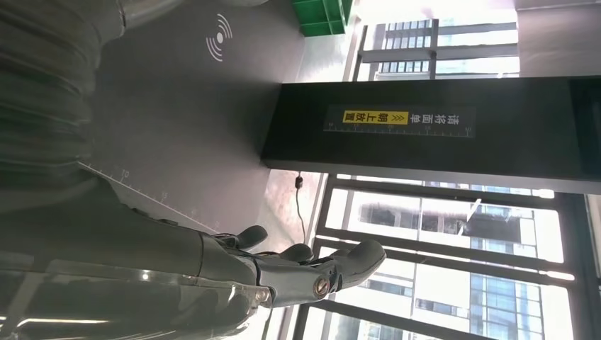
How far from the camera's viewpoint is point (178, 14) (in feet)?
0.918

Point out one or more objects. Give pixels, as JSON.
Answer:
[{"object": "plate", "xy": [178, 121]}]
